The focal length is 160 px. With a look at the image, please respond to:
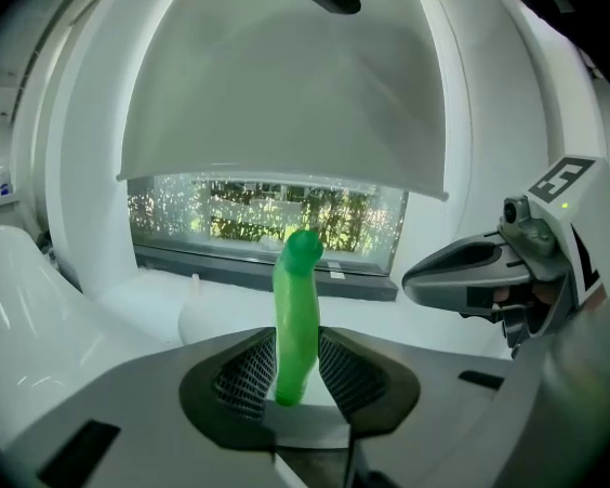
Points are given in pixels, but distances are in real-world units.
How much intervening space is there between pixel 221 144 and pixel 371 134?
0.273m

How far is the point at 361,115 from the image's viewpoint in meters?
0.241

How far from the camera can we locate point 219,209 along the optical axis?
0.635m

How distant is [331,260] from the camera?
588mm

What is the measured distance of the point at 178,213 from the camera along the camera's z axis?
62.3cm

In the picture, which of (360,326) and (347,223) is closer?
(360,326)

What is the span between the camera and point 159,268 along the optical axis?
0.454 m

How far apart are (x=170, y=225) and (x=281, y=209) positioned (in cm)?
53.7

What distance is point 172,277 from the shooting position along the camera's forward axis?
1.419 feet

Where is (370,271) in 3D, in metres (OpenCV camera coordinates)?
(0.220, 0.090, 0.524)

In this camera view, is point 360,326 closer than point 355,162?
No

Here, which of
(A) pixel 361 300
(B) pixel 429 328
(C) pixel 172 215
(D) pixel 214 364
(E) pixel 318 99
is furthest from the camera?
(C) pixel 172 215

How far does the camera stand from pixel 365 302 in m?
0.434

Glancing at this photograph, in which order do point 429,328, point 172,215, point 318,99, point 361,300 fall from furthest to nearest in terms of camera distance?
point 172,215 → point 361,300 → point 429,328 → point 318,99

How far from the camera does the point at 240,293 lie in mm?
417

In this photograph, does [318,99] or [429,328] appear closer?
[318,99]

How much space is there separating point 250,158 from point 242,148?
24 mm

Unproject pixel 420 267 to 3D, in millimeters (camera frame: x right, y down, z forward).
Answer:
(110, 22, 137)

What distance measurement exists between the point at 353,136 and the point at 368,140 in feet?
0.091

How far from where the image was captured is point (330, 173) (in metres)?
0.271

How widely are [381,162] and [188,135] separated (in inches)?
14.74

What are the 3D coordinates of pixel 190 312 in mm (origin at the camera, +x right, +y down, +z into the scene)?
(-272, 161, 324)

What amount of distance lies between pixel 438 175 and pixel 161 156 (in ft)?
1.893
